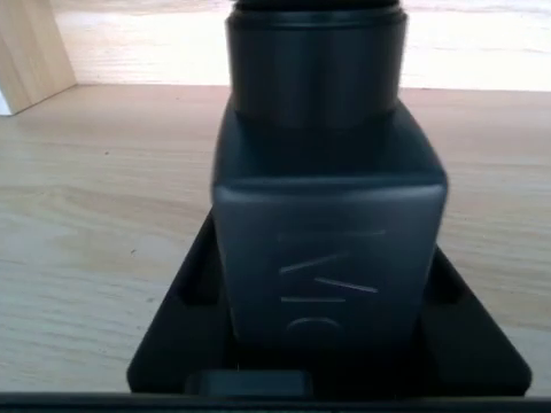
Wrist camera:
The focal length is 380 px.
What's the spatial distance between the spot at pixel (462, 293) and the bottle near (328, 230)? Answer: Approx. 0.042 m.
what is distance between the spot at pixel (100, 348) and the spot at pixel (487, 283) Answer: Approx. 0.164 m.
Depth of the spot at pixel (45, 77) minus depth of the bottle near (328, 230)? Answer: Approx. 0.364 m.
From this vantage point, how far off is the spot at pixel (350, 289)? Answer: Approx. 0.067 m.
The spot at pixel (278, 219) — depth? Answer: Approx. 0.059 m.
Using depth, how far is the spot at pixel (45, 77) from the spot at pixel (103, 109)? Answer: Approx. 0.111 m.
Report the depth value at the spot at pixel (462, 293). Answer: Approx. 0.082 m.
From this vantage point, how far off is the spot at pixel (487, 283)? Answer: Approx. 0.164 m.
